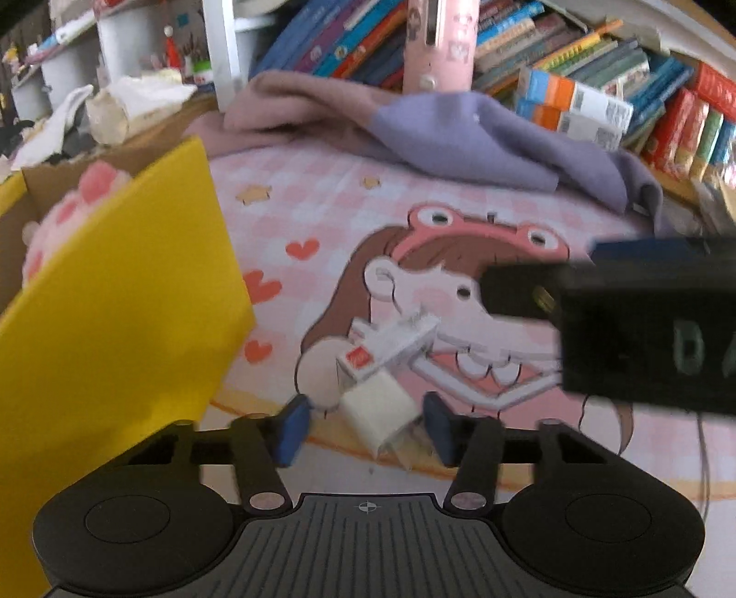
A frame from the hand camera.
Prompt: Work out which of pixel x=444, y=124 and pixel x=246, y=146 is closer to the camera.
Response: Pixel x=444, y=124

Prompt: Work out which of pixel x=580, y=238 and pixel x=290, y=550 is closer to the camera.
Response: Pixel x=290, y=550

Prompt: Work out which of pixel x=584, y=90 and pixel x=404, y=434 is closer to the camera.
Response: Pixel x=404, y=434

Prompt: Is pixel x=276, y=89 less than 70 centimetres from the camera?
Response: Yes

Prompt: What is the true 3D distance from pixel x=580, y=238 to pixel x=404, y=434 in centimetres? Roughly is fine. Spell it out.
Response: Twenty-five centimetres

